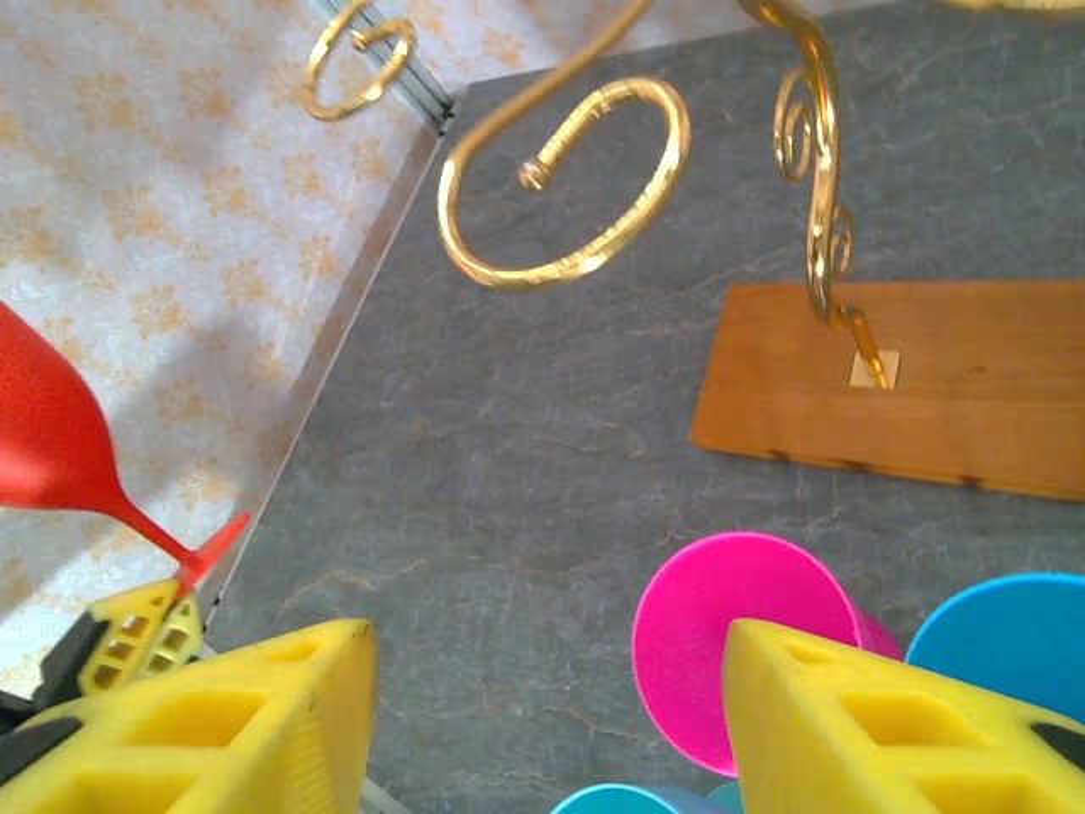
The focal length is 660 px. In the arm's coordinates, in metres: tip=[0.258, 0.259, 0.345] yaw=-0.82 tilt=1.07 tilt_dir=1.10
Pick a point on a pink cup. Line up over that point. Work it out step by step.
Pink cup: pixel (736, 575)
Where the gripper would land: (894, 740)
Offset right in the picture ≈ -0.027 m
Offset up in the picture ≈ 0.056 m
Picture right, in the arm's axes = (cos(yaw), sin(yaw)) = (cos(-0.82), sin(-0.82)) = (0.682, -0.731)
Picture up, in the arm's axes = (-sin(yaw), cos(yaw)) = (0.731, 0.682)
Move = offset right * picture right + offset up * picture up = -0.027 * (0.682, -0.731) + 0.056 * (0.731, 0.682) = (0.023, 0.058) m
Target = tip + move = (0.258, 0.259) + (0.023, 0.058) = (0.281, 0.317) m
Distance to move = sqrt(0.023^2 + 0.058^2) = 0.062 m
Lined up before moving (within 0.02 m)? 0.062 >= 0.02, so no
